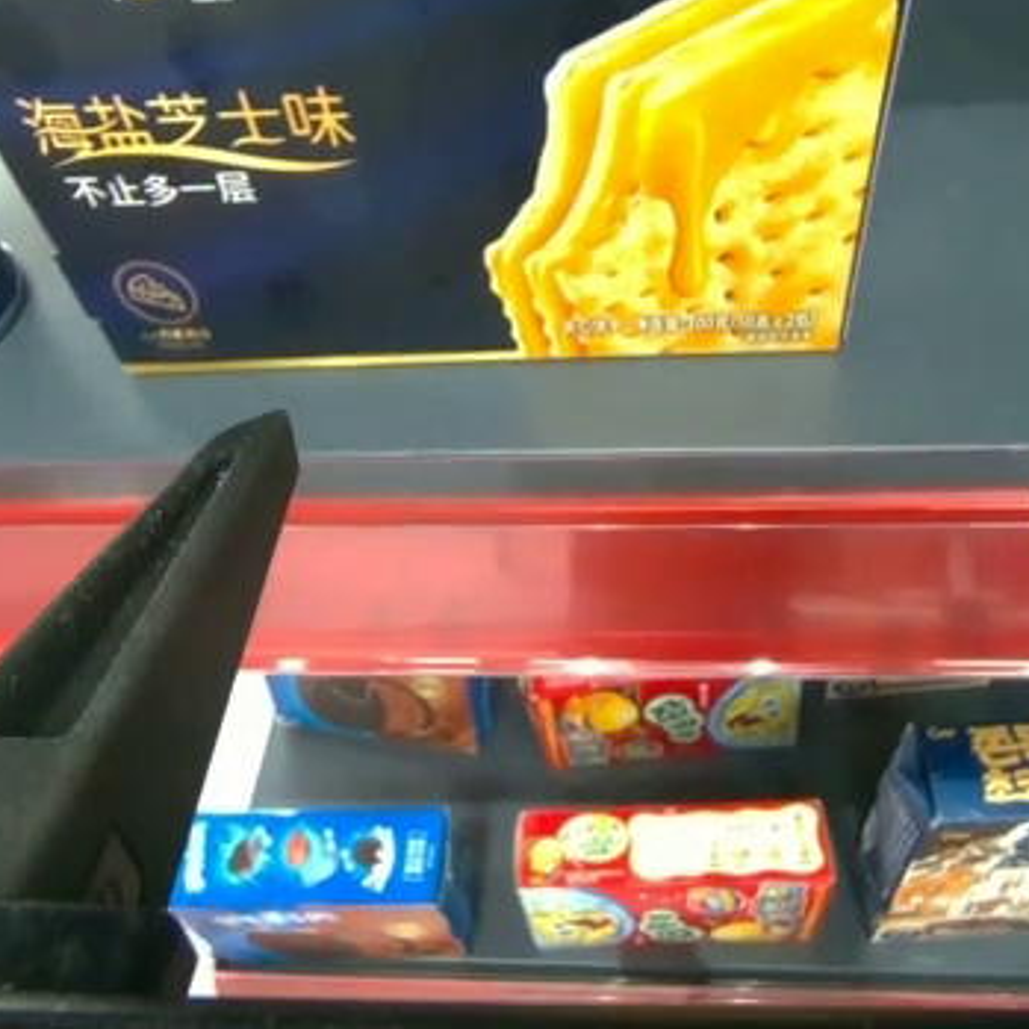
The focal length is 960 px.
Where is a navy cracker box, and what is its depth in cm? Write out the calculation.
Location: (378, 163)
Opposite edges: (13, 169), (871, 169)
Apparent size = 871 - 13 = 858 px
True size ≈ 16.5 cm
Depth = focal length · true size / apparent size = 960 · 16.5 / 858 = 18.5 cm
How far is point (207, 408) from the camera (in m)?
0.21
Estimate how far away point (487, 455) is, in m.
0.20
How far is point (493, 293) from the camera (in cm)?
20.0
